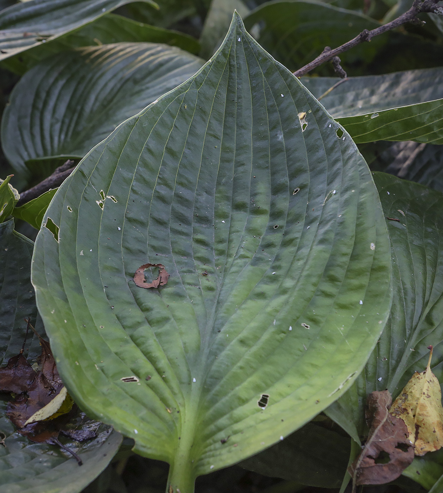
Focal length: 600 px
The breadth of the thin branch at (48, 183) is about 1 cm.
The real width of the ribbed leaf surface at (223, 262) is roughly 20 cm.
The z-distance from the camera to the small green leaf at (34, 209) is 42 cm.
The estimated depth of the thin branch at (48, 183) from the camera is 47 cm.
